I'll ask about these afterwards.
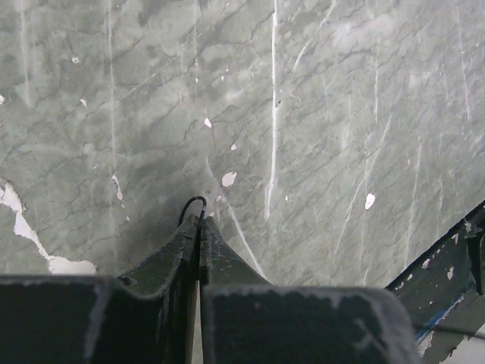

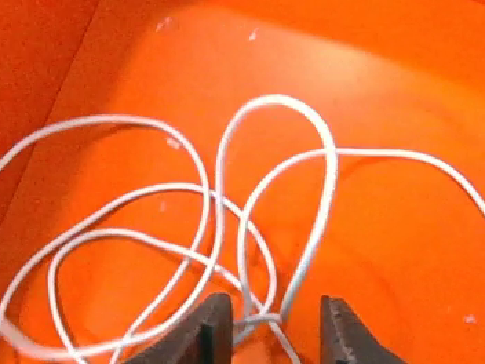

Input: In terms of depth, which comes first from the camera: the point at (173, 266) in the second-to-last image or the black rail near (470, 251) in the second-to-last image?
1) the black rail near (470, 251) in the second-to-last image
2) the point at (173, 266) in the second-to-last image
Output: 2) the point at (173, 266) in the second-to-last image
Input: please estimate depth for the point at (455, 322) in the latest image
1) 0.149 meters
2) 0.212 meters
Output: 1) 0.149 meters
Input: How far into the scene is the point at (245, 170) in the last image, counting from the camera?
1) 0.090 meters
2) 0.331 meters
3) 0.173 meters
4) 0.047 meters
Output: 3) 0.173 meters
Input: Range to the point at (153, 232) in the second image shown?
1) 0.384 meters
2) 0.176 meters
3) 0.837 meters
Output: 2) 0.176 meters
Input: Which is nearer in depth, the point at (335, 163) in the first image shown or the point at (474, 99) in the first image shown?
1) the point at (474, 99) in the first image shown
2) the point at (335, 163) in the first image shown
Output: 2) the point at (335, 163) in the first image shown
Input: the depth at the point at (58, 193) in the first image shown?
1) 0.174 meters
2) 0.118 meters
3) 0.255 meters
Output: 2) 0.118 meters
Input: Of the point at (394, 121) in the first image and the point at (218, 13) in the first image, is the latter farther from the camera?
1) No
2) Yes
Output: 1) No
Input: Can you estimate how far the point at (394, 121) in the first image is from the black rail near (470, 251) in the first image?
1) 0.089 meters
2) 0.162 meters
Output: 2) 0.162 meters
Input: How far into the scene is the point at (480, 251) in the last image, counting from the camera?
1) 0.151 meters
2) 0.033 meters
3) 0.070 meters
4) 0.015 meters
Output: 1) 0.151 meters
